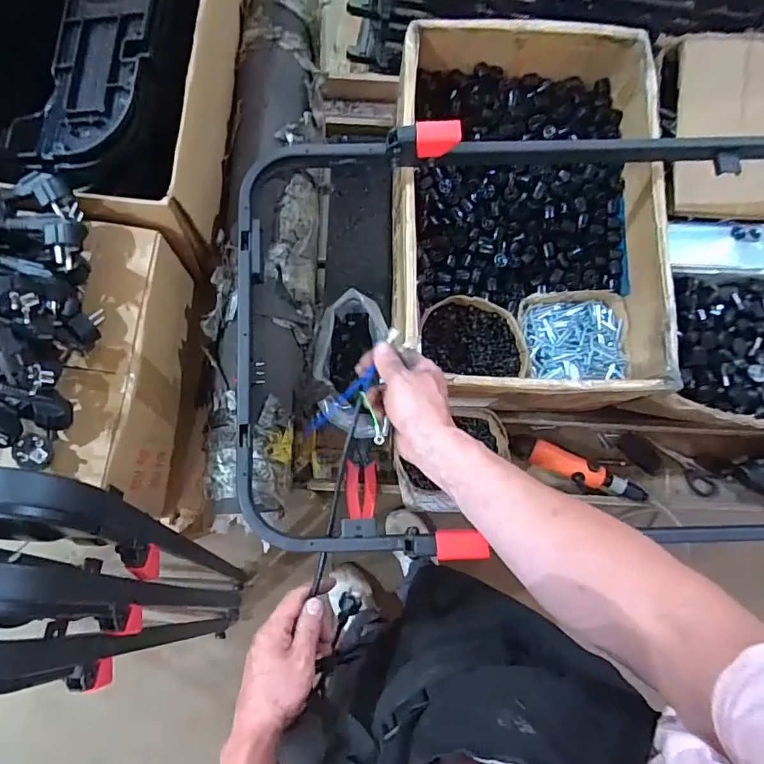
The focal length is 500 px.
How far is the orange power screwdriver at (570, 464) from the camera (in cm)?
79.8
